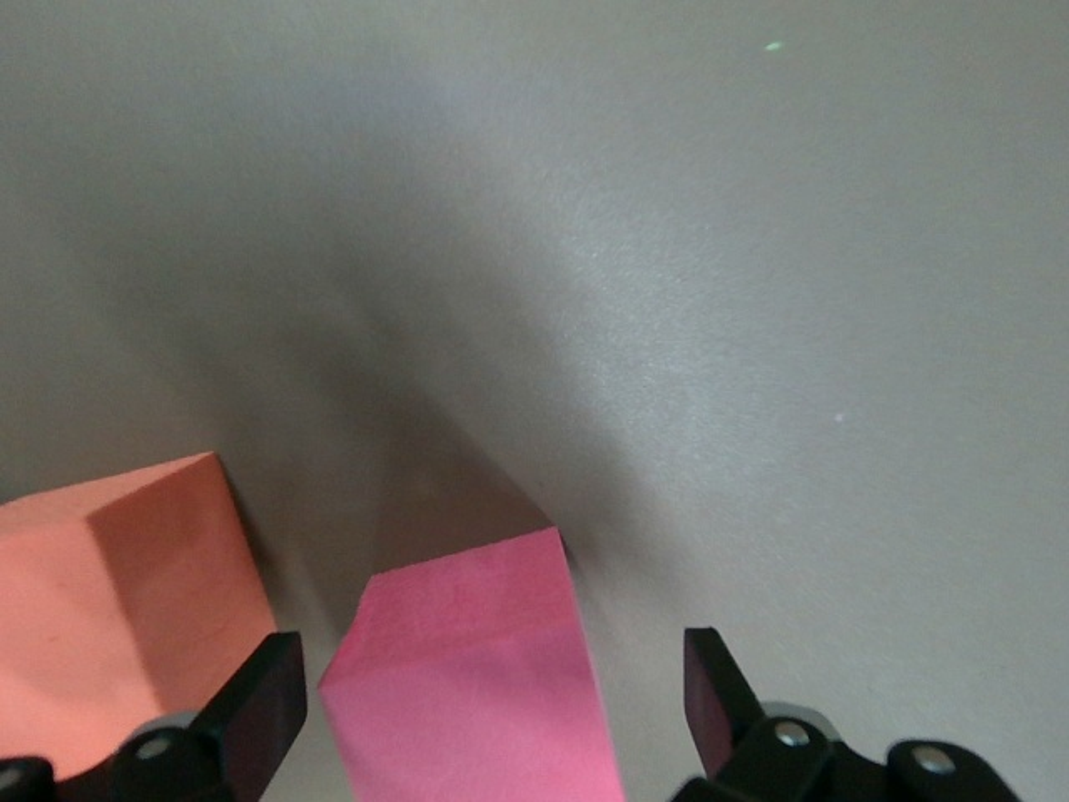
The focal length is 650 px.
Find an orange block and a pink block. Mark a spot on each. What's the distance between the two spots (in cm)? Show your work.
Orange block: at (136, 605), depth ~ 14.1 cm
Pink block: at (458, 685), depth ~ 13.7 cm
Gap in the image plane ~ 7.3 cm
Depth gap = 14.1 - 13.7 = 0.4 cm
Straight-line distance = sqrt(gap in the image plane**2 + depth gap**2) = sqrt(7.3**2 + 0.4**2) = 7.3 cm
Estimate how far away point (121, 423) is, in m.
0.182
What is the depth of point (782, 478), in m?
0.191
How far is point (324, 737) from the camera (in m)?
0.199
